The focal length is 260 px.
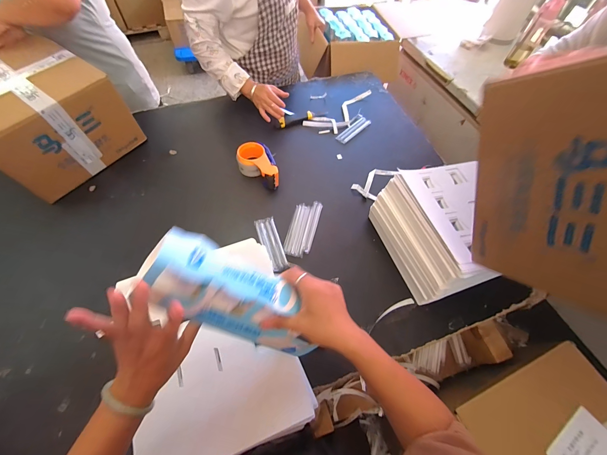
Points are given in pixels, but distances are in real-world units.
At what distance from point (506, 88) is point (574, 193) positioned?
0.554ft

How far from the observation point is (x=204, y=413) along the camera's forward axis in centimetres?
42.1

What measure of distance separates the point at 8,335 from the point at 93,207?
335mm

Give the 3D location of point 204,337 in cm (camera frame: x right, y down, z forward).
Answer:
(-17.7, 19.5, 46.7)

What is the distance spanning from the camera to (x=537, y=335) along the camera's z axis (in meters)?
1.21

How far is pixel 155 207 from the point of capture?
735 mm

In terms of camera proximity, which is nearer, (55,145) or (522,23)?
(55,145)

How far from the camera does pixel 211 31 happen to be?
0.78m

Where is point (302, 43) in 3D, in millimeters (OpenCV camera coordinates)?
(-5, -790, 1131)

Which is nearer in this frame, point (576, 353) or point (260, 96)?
point (576, 353)

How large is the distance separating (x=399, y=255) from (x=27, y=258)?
3.037ft

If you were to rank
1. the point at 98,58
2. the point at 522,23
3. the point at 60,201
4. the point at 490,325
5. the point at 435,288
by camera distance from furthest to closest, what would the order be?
the point at 522,23 > the point at 98,58 > the point at 60,201 > the point at 490,325 > the point at 435,288

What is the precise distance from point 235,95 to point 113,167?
44.3 centimetres

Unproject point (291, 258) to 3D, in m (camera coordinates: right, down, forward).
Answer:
(-0.031, 0.079, 0.659)

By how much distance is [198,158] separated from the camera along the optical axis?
82.9cm

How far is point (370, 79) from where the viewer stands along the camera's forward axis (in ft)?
3.40

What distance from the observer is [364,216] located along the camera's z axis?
74.1 centimetres

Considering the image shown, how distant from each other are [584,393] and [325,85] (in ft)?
3.72

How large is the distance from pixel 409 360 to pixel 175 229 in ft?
2.13

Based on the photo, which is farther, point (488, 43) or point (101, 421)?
point (488, 43)

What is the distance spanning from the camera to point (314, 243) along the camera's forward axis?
0.68 metres

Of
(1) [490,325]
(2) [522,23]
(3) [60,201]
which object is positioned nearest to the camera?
(1) [490,325]

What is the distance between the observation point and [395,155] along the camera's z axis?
839mm
